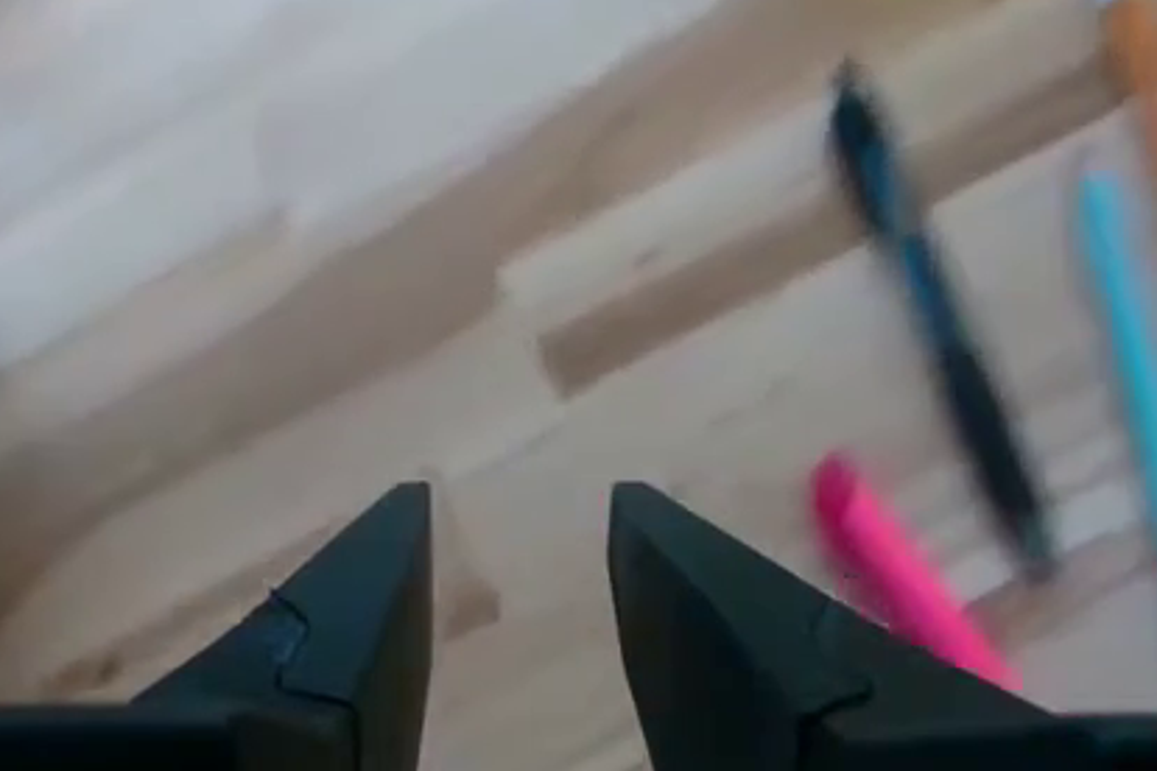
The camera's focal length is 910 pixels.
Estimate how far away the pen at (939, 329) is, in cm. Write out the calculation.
Real span: about 13.7 cm
Edge pixels: (837, 85), (1043, 577)
Apparent span = sqrt((1043 - 837)^2 + (577 - 85)^2) = 533 px
Distance = focal length * real span / apparent span = 910 * 13.7 / 533 = 23.4 cm
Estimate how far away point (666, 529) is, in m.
0.088
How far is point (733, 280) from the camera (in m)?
0.241
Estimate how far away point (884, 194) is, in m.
0.234
